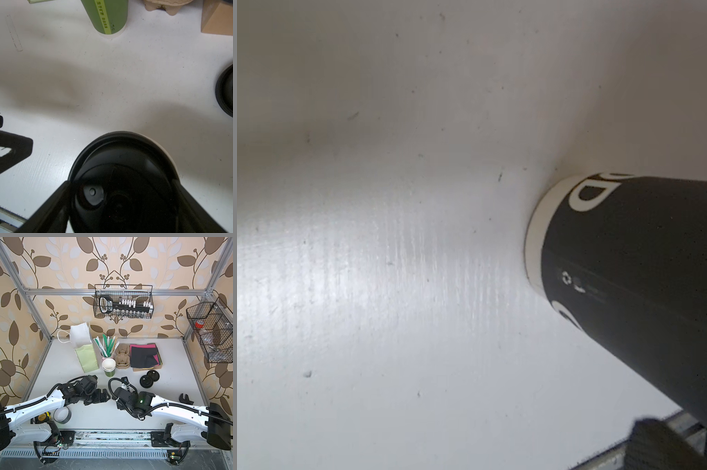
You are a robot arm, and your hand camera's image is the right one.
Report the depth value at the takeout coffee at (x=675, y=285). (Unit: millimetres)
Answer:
155 millimetres.
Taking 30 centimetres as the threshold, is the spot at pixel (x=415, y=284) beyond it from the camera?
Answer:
No.
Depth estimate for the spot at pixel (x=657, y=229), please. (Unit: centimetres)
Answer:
16.5 centimetres.
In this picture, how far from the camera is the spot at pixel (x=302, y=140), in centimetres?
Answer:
14.9 centimetres.
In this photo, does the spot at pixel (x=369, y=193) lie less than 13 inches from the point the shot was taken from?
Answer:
Yes.
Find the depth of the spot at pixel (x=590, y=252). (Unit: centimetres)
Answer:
18.4 centimetres.
